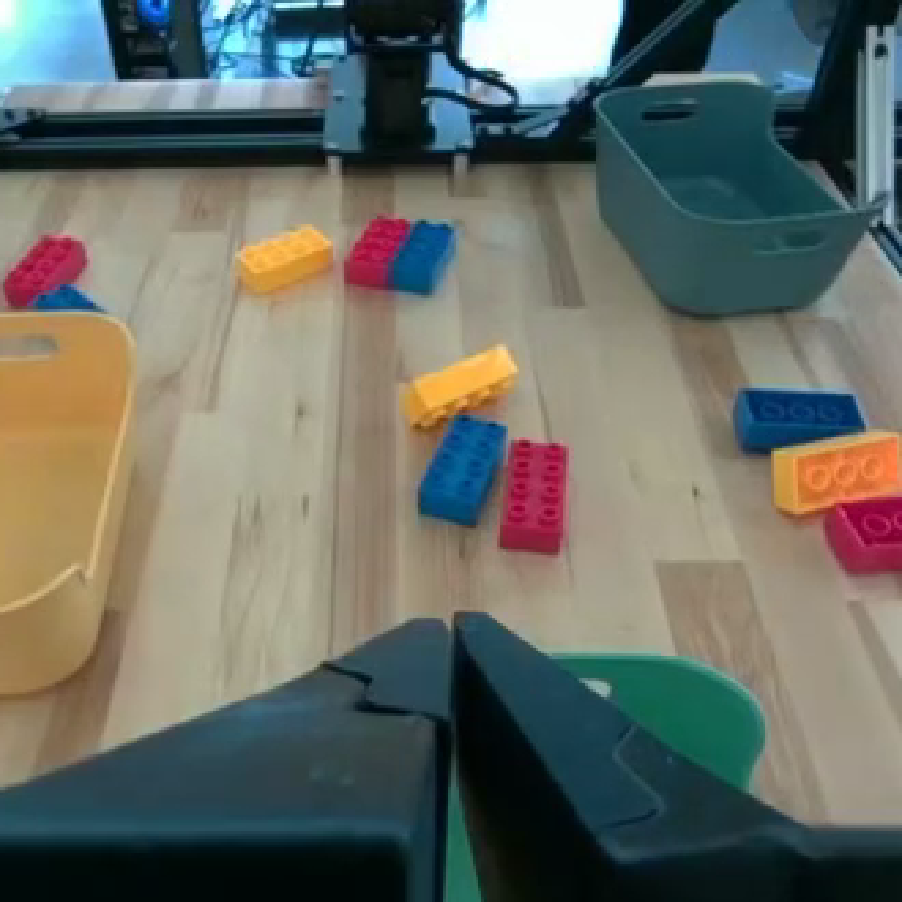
How far do I need to slide sideways to line up with the red block at x=534, y=515? (in cm) Round it. Use signs: + is right.

7

How much more forward travel do the fingers need to be level with the small orange block at x=843, y=468? (in cm) Round it.

34

How far is the blue block at x=783, y=419 from the end of the gripper fingers? (in cm) Round it.

44

lateral offset of the small orange block at x=843, y=468 from the gripper fingers? (in cm) Round it. Positive means right.

24

Would the red block at x=534, y=515 remain out ahead of the end effector after it moves 43 centimeters forward? Write 1 for yes and 0 for no.

0

